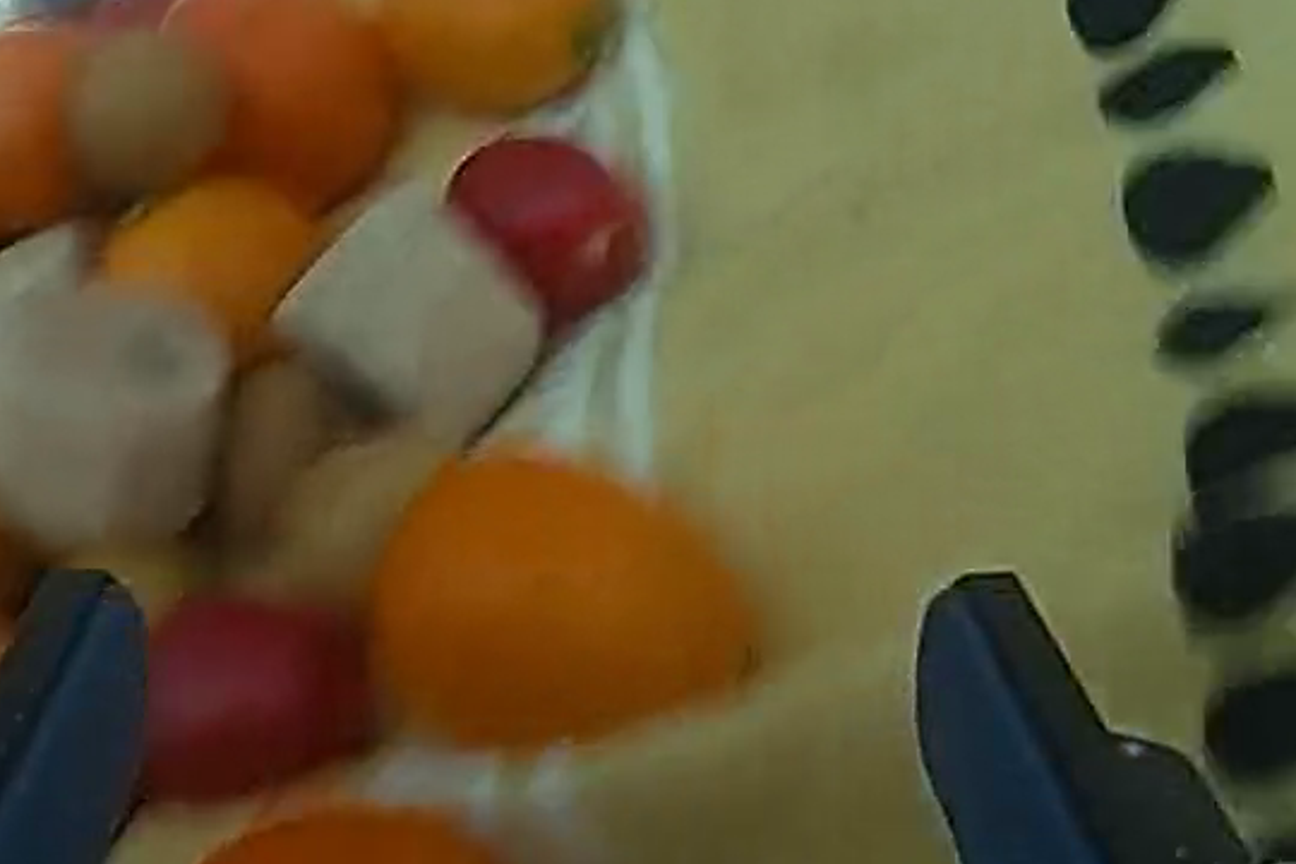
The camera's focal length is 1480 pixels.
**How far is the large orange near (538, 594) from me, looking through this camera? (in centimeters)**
About 15.0 cm.

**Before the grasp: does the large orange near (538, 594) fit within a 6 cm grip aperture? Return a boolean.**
True

